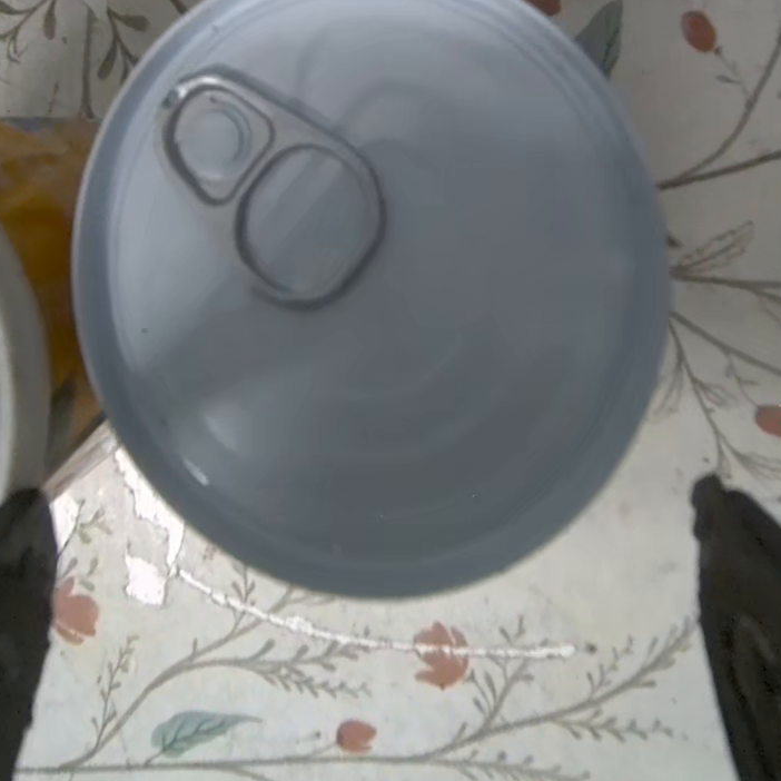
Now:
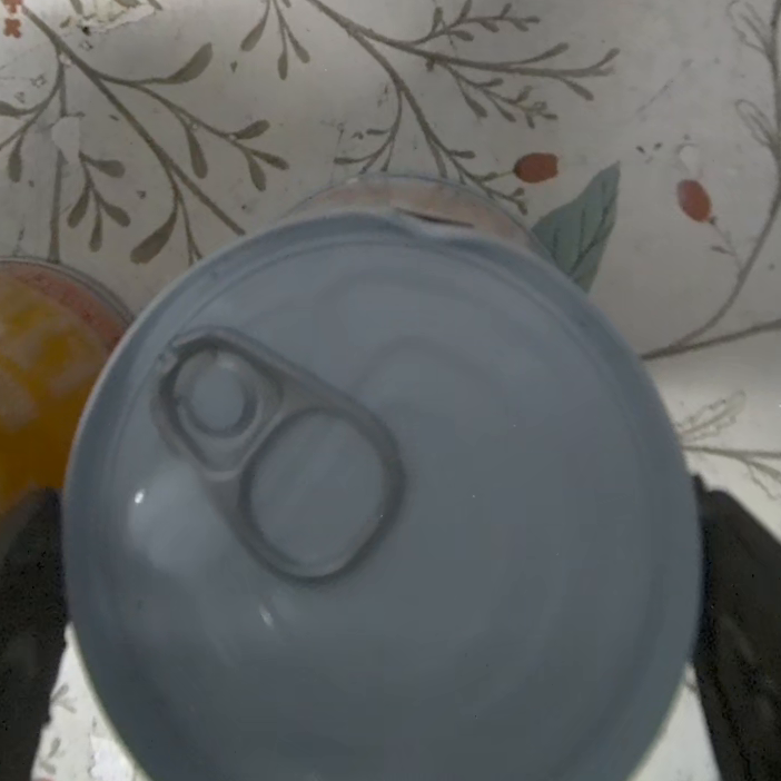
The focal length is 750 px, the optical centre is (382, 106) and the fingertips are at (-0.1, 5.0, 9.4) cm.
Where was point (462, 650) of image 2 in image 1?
[441, 368]
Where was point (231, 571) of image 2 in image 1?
[227, 297]
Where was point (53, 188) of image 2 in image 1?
[84, 44]
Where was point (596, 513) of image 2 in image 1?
[563, 235]
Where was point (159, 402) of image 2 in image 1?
[163, 141]
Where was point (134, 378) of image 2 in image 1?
[140, 123]
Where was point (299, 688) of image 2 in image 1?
[292, 403]
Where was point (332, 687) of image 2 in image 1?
[322, 403]
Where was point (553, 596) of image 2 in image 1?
[526, 317]
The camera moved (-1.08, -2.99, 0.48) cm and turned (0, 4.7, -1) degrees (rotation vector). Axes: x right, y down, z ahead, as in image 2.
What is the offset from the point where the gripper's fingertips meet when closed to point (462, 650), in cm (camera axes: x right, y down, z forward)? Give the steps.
Match in image 1: (441, 368)
Lens distortion: small
Corrected for the turn = (441, 368) rotated by (0, -4.7, 1) degrees = (375, 368)
Parallax in y = 368 - 650 = -282 px
Pixels from centre = 368 - 106 = 262 px
Depth = (focal length × move down - pixels from centre × move ahead) / parallax = (750 × (-2.99) - 262 × 0.48) / (-282) = (-2242.5 - 125.76) / (-282) = -2368.26 / (-282) = 8.4 cm
Right of the camera ≈ 0.9 cm
Down from the camera ≈ 5.7 cm
From the fingertips = (right, down, depth) - fingertips = (0.9, 5.7, 8.4) - (-0.1, 5.0, 9.4) = (1.0, 0.7, -1.0) cm
Between the fingers? yes
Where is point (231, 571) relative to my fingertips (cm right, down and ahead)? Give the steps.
Match in image 1: (227, 297)
Lens distortion: small
Corrected for the turn = (227, 297) rotated by (0, -4.7, 1) degrees = (158, 298)
Parallax in y = 298 - 571 = -273 px
Pixels from centre = 298 - 106 = 192 px
Depth = (focal length × move down - pixels from centre × move ahead) / parallax = (750 × (-2.99) - 192 × 0.48) / (-273) = (-2242.5 - 92.16) / (-273) = -2334.66 / (-273) = 8.6 cm
Right of the camera ≈ -1.7 cm
Down from the camera ≈ 5.0 cm
From the fingertips = (right, down, depth) - fingertips = (-1.7, 5.0, 8.6) - (-0.1, 5.0, 9.4) = (-1.6, 0.0, -0.8) cm
Between the fingers? yes
